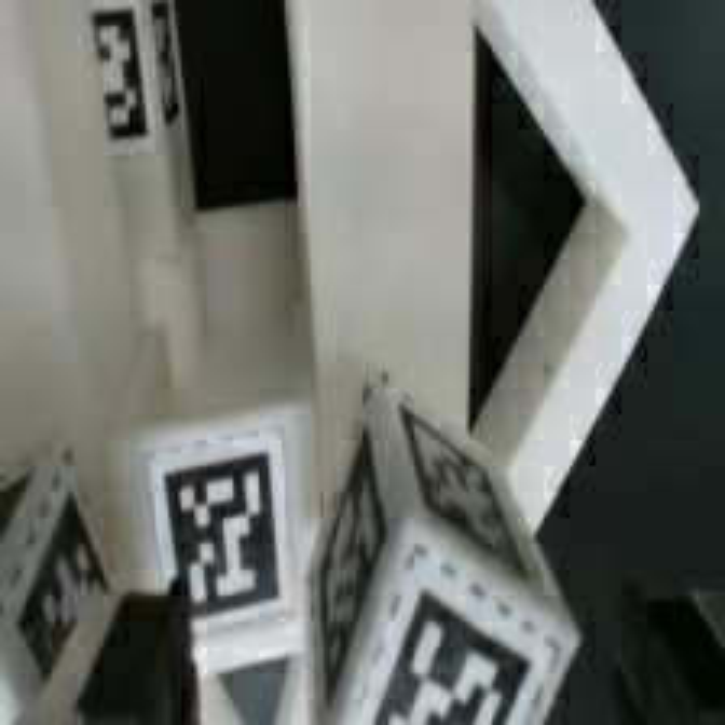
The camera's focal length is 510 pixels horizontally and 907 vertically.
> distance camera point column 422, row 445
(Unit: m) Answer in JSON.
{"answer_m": 0.086}
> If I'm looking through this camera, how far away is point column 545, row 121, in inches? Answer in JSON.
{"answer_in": 7.3}
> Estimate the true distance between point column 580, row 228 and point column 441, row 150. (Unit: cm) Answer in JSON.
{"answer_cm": 13.3}
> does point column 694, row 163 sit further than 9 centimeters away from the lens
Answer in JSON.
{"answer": true}
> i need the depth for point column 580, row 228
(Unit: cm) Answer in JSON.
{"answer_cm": 20.3}
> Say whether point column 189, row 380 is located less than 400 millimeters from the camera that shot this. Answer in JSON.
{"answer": true}
